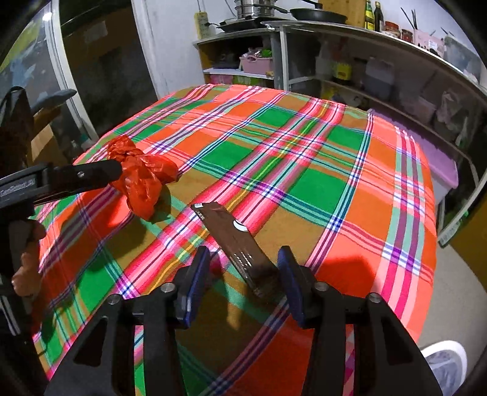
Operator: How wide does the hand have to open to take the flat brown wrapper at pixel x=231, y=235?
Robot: ~23 mm
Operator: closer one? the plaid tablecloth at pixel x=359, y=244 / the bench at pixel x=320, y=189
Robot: The plaid tablecloth
